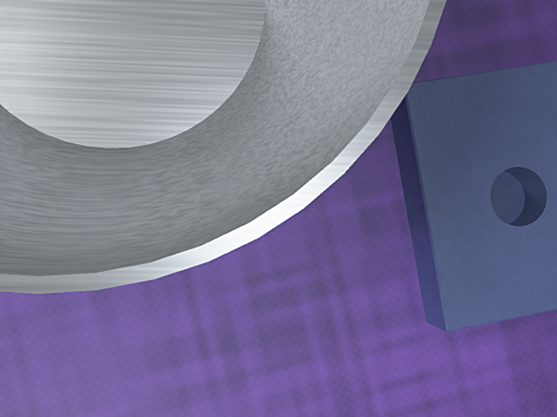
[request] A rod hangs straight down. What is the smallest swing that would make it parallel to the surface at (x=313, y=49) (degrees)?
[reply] 32 deg
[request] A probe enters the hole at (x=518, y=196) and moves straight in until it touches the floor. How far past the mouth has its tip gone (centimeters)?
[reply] 1.0 centimeters
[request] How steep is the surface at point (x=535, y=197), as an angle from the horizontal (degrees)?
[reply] 90 deg
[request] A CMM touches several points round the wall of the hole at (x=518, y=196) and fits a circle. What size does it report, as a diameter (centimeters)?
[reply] 1.5 centimeters
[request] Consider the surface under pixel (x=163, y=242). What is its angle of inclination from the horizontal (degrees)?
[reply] 69 deg
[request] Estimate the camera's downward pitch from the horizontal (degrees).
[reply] 84 deg
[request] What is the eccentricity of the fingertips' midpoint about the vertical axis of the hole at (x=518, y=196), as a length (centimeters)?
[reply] 7.1 centimeters
